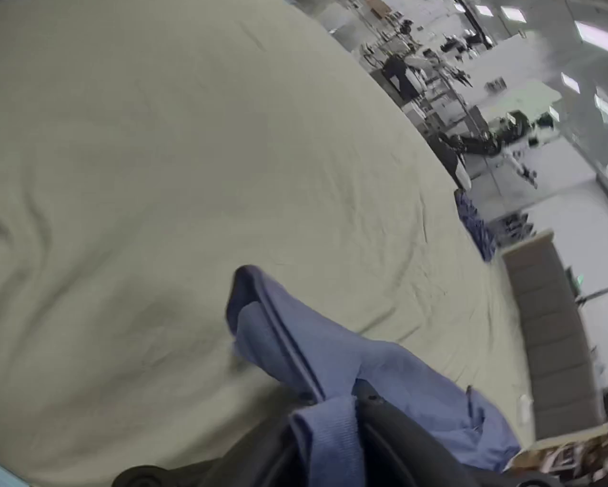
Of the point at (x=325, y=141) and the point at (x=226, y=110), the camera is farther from the point at (x=325, y=141).
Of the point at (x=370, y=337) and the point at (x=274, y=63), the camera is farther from the point at (x=274, y=63).
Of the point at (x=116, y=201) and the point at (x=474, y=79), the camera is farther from the point at (x=474, y=79).
